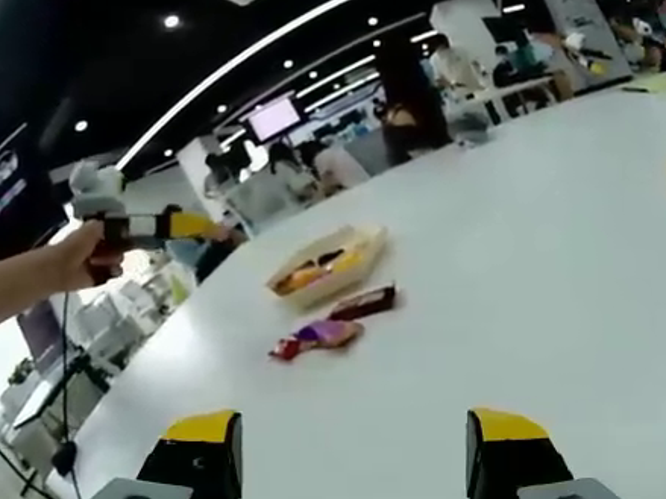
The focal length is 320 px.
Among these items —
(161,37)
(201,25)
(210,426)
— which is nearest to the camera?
(210,426)

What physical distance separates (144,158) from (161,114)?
1302mm

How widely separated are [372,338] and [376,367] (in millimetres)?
42

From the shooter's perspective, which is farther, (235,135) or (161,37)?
(235,135)

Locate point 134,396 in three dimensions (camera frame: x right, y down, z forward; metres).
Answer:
(-0.384, 0.271, 0.478)

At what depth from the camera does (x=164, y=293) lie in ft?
13.264

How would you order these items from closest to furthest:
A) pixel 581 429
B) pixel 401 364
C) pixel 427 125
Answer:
pixel 581 429, pixel 401 364, pixel 427 125

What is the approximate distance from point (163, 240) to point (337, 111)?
16.863ft

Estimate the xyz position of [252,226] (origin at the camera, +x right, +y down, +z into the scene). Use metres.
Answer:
(-0.560, -0.160, 2.189)

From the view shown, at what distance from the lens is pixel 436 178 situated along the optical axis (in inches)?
28.27

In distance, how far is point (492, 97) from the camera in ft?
8.473

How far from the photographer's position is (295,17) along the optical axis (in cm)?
318.6

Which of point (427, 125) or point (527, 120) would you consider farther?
point (427, 125)

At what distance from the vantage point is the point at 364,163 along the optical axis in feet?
4.781

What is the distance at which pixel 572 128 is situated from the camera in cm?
56.1

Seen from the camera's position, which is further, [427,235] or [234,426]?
[427,235]

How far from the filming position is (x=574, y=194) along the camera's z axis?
1.060ft

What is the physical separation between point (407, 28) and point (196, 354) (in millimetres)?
6321

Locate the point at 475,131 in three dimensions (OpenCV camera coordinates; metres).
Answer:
(0.406, -0.349, 0.821)

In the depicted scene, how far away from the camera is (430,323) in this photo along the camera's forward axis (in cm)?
27.6

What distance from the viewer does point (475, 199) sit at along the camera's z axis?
0.481 metres

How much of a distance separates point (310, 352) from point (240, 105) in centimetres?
565.0

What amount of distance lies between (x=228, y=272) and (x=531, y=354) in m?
0.940
